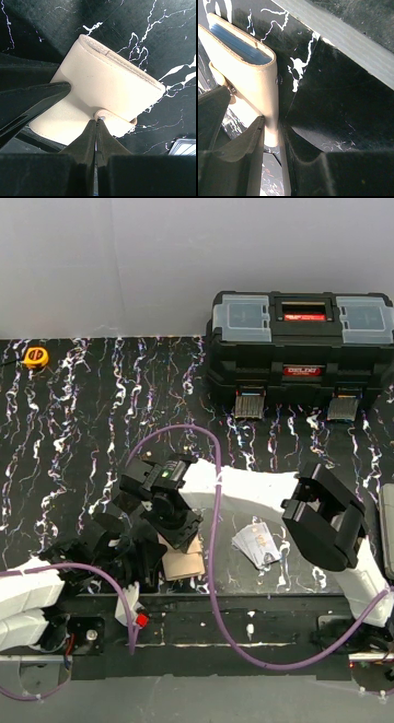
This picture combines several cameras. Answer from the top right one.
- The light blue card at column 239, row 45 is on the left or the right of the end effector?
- Left for the light blue card at column 239, row 45.
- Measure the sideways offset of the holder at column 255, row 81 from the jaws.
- Around 0.009 m left.
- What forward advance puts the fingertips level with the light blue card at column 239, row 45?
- 0.021 m ahead.
